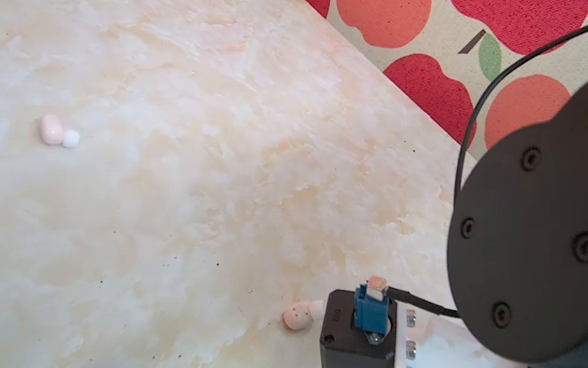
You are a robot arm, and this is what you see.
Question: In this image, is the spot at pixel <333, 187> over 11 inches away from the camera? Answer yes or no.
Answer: yes

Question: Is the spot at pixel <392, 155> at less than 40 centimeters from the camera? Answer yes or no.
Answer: no

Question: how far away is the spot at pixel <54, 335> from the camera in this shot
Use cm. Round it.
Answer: Looks like 20 centimeters.

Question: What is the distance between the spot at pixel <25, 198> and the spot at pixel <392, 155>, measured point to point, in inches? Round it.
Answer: Around 14 inches.

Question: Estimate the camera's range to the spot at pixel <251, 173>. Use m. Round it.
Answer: The camera is 0.34 meters from the spot at pixel <251, 173>.

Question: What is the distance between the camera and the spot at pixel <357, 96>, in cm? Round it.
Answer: The depth is 53 centimeters.

